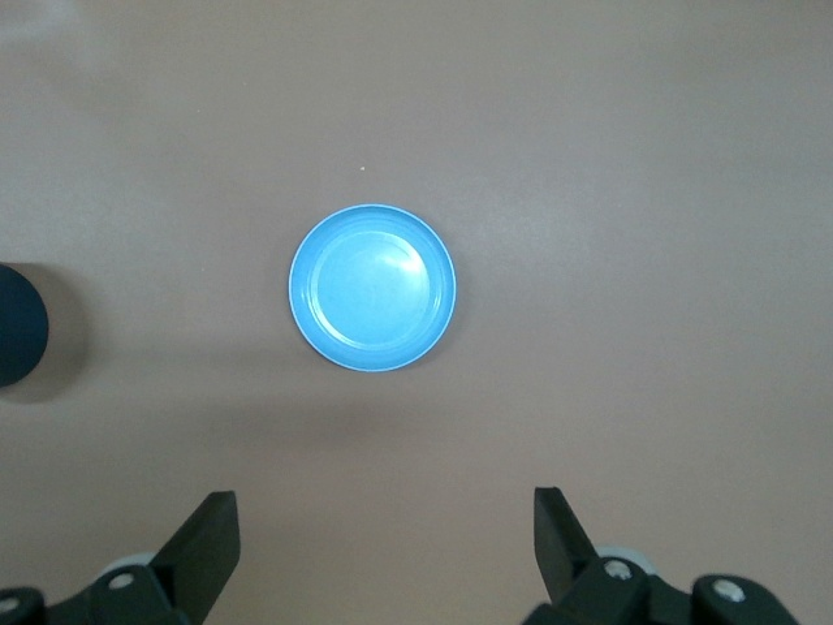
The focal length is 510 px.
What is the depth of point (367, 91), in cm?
60.0
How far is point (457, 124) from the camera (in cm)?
60.3
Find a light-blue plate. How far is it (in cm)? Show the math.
Position in the image: (371, 276)
Opposite edges: (372, 205), (372, 371)
Size in the image = 371 - 205 = 166 px
Physical size: about 20.0 cm
Distance from the camera = focal length * physical size / size in the image = 510 * 20.0 / 166 = 61.4 cm
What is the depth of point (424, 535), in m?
0.634
